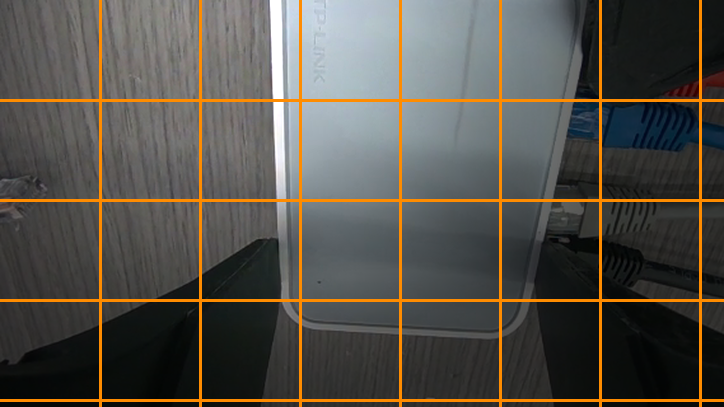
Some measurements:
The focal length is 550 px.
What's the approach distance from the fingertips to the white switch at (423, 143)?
0.9 cm.

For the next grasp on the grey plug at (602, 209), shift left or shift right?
Right.

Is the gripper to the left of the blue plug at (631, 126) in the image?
Yes.

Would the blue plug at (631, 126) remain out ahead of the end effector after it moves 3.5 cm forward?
No.

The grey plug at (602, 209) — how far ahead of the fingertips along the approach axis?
0.8 cm.

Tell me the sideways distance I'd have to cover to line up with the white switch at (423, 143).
Right 0.5 cm.

